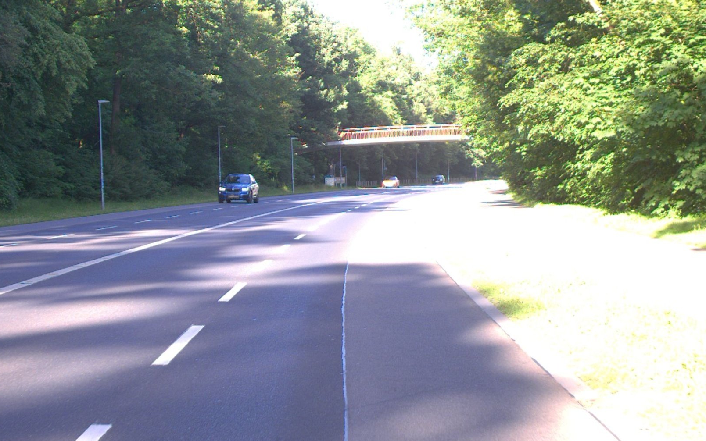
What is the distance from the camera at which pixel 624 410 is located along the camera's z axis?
10140 millimetres

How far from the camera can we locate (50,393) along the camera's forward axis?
1072cm

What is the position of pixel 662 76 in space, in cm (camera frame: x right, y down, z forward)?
(711, -330, 3452)

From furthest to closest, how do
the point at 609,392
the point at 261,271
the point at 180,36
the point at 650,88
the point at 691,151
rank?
the point at 180,36, the point at 650,88, the point at 691,151, the point at 261,271, the point at 609,392

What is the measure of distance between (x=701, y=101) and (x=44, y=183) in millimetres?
43276

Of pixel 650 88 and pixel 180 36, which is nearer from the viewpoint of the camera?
pixel 650 88

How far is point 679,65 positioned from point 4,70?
34.7 meters

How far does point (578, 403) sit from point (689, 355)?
69.5 inches

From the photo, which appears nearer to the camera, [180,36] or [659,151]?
[659,151]

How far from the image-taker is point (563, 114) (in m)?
53.1

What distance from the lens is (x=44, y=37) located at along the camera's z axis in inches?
2430

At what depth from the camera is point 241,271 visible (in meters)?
24.1

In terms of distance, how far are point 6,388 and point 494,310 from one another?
8.08 m

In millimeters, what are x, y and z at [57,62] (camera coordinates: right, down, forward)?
(-12133, -6469, 61610)

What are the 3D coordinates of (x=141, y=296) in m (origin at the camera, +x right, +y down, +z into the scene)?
(-2.66, 0.95, 18.90)

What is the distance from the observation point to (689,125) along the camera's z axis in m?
33.6

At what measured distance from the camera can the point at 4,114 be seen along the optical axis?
2393 inches

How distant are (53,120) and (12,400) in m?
67.1

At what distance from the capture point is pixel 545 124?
54.0 meters

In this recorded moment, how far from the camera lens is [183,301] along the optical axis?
18273 mm

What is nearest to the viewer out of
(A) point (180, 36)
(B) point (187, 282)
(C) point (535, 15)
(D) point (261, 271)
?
(B) point (187, 282)

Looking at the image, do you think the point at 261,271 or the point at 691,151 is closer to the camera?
the point at 261,271

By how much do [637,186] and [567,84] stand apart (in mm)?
5253
